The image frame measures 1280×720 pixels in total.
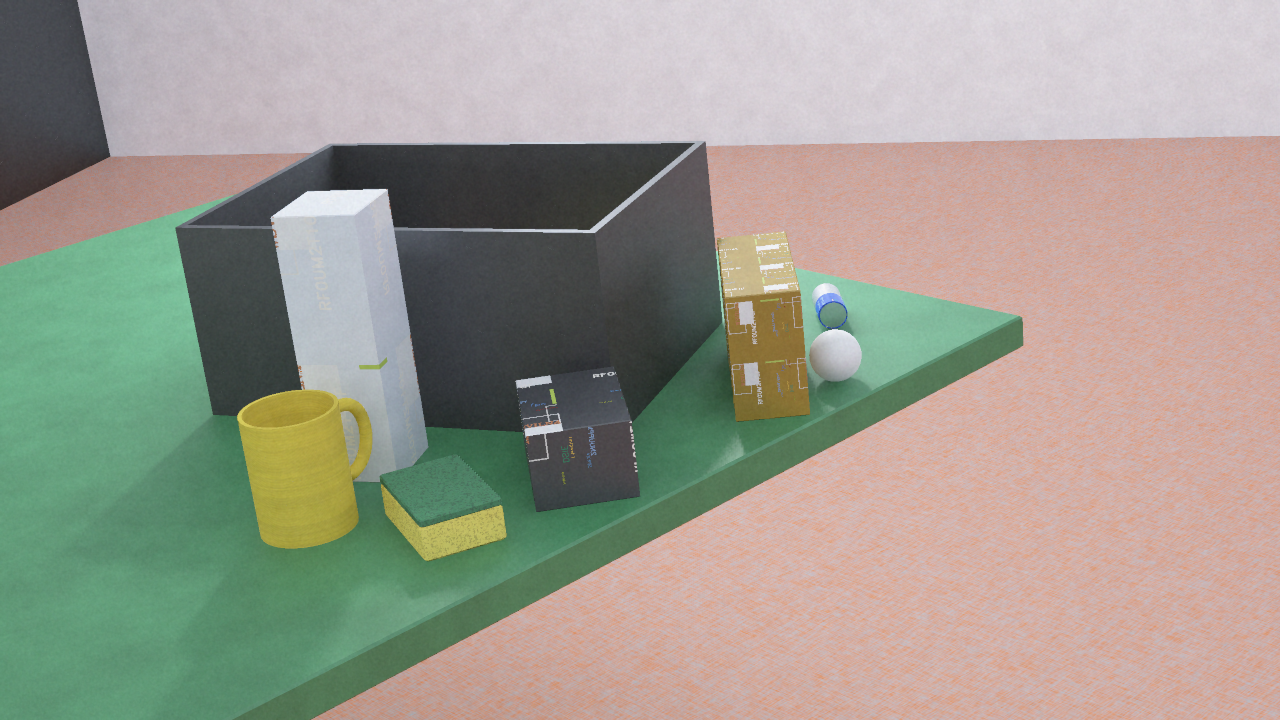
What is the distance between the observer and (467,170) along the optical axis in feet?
5.666

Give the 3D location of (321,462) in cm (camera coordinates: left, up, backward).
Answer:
(22.8, -7.3, -133.4)

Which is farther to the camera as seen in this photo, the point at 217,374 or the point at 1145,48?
the point at 1145,48

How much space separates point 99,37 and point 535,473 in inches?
182.61

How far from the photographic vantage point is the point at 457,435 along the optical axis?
1.514 meters

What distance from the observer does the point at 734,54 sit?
4.987 m

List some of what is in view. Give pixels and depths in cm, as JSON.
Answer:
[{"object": "box", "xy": [353, 318], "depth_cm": 139.3}]

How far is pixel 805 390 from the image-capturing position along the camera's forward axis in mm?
1470

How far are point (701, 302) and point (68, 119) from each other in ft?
14.198

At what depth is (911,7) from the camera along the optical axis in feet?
15.713

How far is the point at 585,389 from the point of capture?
141.1cm

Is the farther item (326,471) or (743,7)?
(743,7)

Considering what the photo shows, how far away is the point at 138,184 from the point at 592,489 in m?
4.297

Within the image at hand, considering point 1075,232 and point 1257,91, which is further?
point 1257,91

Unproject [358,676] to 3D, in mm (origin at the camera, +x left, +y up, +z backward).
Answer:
(181, -204, -1199)

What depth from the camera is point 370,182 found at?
1.770 meters

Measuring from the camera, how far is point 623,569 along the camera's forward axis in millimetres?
2819

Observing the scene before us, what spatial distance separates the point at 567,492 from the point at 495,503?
6.8cm
